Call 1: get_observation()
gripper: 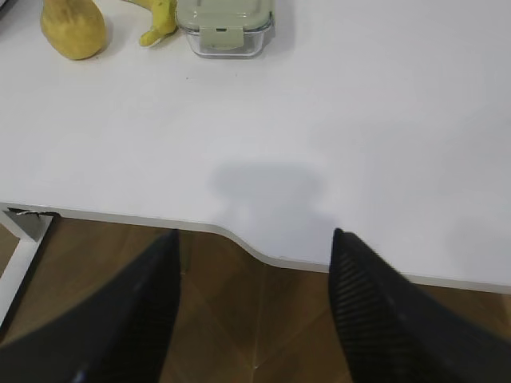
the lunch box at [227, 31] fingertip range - 34.7cm
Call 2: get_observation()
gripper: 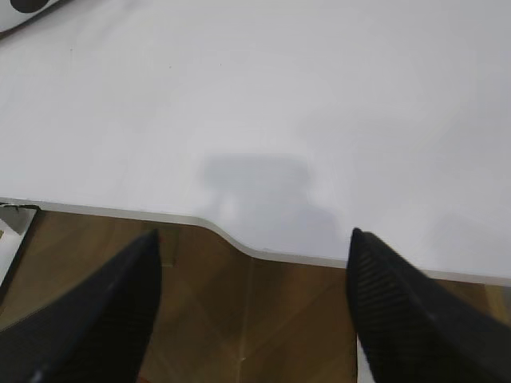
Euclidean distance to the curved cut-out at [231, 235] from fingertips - 21.9cm
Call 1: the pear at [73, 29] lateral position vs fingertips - 18.7cm left
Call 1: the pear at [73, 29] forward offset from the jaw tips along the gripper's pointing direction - 36.0cm
